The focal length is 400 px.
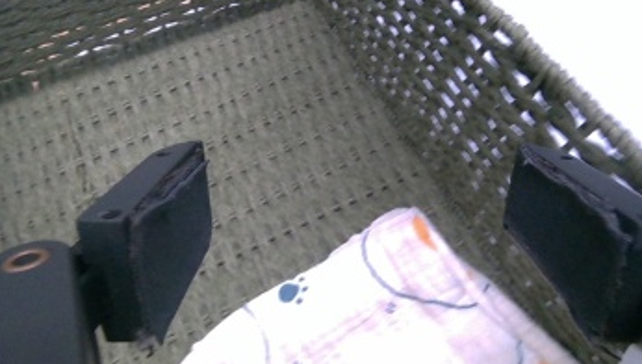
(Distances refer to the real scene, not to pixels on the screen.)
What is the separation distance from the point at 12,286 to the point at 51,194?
216 mm

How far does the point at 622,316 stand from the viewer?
0.067m

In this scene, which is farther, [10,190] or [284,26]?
[284,26]

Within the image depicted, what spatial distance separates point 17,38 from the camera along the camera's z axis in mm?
261

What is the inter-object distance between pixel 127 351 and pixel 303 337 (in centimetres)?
9.6

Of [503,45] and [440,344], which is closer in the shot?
[503,45]

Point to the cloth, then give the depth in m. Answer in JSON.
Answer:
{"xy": [360, 236], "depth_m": 0.199}

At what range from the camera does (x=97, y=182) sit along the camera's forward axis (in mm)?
250

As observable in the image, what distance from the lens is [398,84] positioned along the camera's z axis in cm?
23.6

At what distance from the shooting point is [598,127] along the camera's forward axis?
125 mm

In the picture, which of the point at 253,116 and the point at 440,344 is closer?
the point at 440,344

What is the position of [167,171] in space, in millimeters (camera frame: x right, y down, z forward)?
(-34, -2, 89)

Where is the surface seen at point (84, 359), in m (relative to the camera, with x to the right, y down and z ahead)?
(-0.030, 0.023, 0.052)

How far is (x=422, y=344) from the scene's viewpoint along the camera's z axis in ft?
0.603

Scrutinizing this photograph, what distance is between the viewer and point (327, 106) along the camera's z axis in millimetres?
268

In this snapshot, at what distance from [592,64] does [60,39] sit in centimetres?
37.4

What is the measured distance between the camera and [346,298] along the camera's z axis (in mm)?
186

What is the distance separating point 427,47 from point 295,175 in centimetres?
10.5
